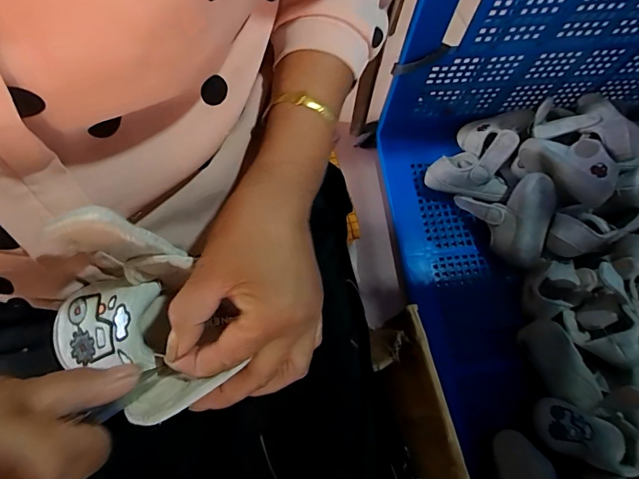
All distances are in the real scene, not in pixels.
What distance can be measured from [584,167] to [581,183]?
26 millimetres

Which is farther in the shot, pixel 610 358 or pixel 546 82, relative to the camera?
pixel 546 82

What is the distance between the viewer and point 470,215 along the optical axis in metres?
0.72

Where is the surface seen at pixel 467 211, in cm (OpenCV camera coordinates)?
(26.8, -5.1, 71.0)

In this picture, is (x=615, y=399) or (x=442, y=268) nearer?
(x=615, y=399)

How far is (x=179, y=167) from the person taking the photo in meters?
0.24

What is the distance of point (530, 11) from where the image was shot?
50.4 cm

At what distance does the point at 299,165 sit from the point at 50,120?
121 mm

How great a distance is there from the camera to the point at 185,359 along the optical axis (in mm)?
222

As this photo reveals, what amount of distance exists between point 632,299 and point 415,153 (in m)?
0.41

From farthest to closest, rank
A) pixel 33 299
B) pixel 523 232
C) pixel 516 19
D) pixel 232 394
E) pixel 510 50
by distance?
pixel 523 232 → pixel 510 50 → pixel 516 19 → pixel 33 299 → pixel 232 394

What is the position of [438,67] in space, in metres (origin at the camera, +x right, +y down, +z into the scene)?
(0.182, -0.263, 0.589)

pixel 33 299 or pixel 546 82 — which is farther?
pixel 546 82

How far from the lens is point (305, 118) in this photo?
0.762 ft

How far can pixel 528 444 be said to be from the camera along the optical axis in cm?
55.8

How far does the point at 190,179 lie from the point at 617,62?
71.1 centimetres

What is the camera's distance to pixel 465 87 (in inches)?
25.28

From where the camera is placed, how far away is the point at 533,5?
1.628 feet

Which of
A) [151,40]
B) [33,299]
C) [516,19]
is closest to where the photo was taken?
[151,40]

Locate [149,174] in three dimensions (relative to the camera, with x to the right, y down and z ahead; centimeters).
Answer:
(-10.2, -3.9, 23.2)

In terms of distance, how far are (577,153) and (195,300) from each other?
657mm

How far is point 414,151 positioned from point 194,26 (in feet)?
2.12

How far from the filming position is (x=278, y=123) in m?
0.23
